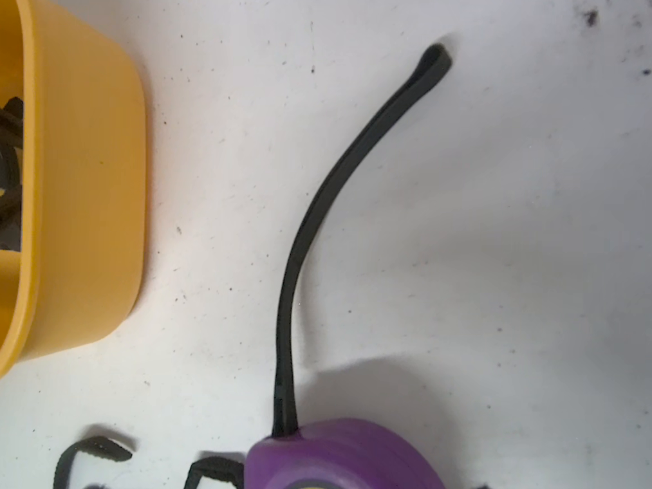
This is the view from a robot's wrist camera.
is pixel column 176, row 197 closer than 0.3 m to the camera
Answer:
yes
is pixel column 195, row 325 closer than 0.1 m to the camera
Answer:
no
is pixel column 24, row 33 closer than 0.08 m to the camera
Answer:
no
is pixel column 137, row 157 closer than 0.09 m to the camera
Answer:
no
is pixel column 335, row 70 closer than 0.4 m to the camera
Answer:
yes
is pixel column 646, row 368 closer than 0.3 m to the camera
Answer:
yes
